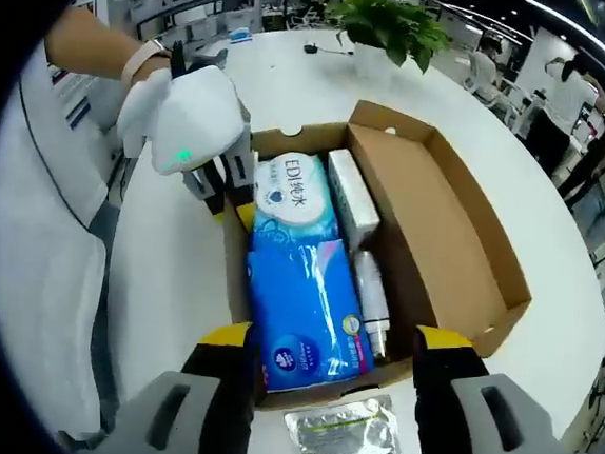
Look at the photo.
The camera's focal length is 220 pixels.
Please estimate how far the blue soft pack seen at (300, 309) lies from the slim tube seen at (368, 300). Give it in centimeters.
=> 7.7 centimeters.
Please estimate how far the spot at (307, 310) lies from the spot at (426, 96). Give it in centimeters.
=> 73.2 centimeters.
Please estimate how far the spot at (479, 324) lies from the spot at (166, 202). Give it in centimeters.
=> 45.4 centimeters.
Please estimate how far the spot at (332, 43) lies from the spot at (346, 322). Give it in centimeters.
=> 125.6 centimeters.
